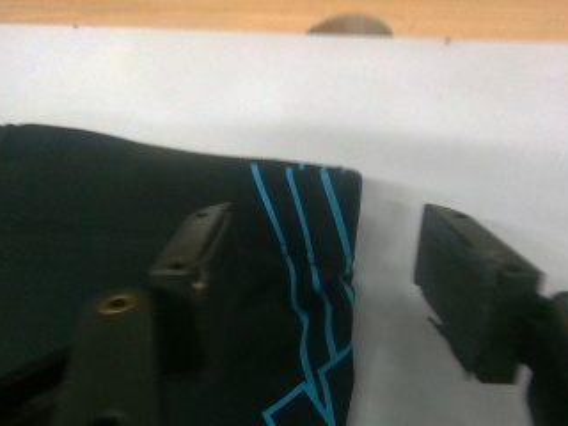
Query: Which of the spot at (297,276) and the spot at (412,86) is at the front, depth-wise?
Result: The spot at (297,276)
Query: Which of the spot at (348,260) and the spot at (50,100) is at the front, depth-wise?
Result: The spot at (348,260)
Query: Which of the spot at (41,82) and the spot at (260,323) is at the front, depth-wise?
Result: The spot at (260,323)
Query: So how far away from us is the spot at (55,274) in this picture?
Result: About 12.3 centimetres
